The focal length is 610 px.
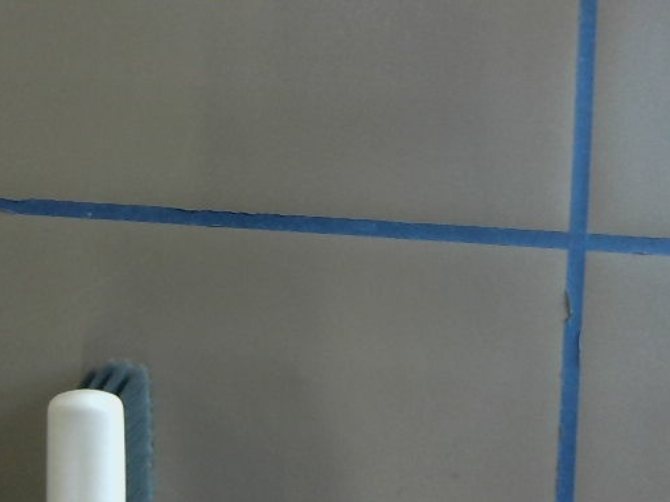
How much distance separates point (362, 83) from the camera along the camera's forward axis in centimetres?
36.0

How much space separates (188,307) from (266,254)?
56mm

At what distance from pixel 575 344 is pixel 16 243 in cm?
33.6

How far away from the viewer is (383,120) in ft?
1.180

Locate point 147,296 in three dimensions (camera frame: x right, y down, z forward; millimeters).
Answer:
(-112, 27, 362)

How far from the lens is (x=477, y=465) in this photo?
1.171 feet

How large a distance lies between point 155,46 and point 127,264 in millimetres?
133

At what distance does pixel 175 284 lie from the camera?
36.2 cm

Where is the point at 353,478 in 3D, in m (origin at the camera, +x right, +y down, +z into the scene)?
(0.011, 0.132, 0.359)

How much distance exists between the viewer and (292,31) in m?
0.361

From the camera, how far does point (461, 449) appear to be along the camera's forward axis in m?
0.357

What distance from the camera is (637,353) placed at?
1.168ft

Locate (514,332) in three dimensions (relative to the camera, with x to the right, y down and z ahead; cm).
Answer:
(10.3, 4.7, 35.7)

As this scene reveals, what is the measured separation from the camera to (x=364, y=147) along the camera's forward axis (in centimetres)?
36.0

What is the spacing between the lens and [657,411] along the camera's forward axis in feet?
1.166

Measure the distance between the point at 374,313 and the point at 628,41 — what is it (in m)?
0.217

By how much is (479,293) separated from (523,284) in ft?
0.086

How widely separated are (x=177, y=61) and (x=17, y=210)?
0.133 m
